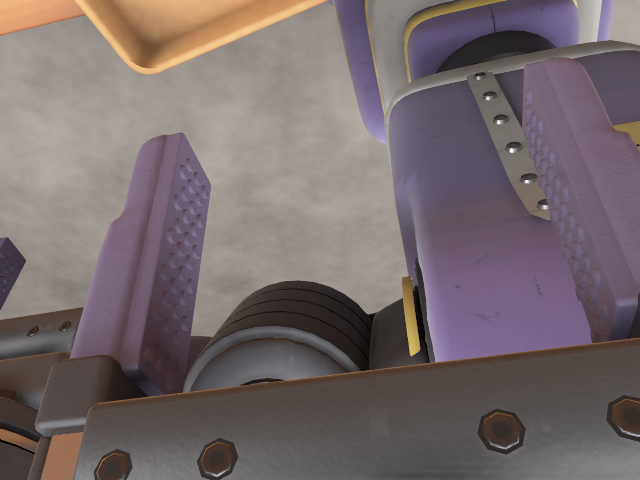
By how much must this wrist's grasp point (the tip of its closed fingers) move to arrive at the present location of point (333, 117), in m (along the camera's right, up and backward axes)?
(0.022, 0.242, -1.189)

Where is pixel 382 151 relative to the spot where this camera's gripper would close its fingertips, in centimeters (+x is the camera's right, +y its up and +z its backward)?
(13.7, 18.0, -126.9)

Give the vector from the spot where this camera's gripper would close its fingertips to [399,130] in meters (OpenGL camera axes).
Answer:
(0.047, 0.050, -0.281)

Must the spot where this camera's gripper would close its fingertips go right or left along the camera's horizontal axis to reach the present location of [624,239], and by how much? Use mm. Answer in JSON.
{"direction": "right", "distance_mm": 36}

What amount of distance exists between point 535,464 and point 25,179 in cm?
156.5

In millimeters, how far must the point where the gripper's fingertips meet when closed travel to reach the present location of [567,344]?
140

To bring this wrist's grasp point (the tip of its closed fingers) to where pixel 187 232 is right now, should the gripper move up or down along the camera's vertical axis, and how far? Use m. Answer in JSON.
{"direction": "down", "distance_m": 0.022}

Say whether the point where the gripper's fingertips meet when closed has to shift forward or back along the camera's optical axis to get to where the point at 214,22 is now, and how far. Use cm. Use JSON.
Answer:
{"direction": "forward", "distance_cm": 12.3}

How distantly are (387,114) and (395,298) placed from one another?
1.451 meters

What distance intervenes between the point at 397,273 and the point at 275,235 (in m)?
0.390

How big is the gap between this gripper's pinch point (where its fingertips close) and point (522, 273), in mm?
143

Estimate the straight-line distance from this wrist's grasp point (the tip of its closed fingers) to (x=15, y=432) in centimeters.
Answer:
14.6

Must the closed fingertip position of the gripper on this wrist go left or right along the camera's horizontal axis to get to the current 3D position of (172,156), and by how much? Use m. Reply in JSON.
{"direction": "left", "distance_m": 0.037}

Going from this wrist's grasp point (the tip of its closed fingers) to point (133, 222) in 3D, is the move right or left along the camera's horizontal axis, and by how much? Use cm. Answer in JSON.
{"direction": "left", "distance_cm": 4.1}

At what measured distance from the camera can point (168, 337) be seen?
0.345ft

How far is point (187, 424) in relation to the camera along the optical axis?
0.238ft

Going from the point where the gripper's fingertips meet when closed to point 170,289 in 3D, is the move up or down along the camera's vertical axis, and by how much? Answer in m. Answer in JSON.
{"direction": "down", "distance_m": 0.032}

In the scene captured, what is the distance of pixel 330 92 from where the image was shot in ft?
4.154

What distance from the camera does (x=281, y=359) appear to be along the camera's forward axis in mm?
261

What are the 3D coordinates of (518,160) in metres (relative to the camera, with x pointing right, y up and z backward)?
(0.107, 0.043, -0.326)
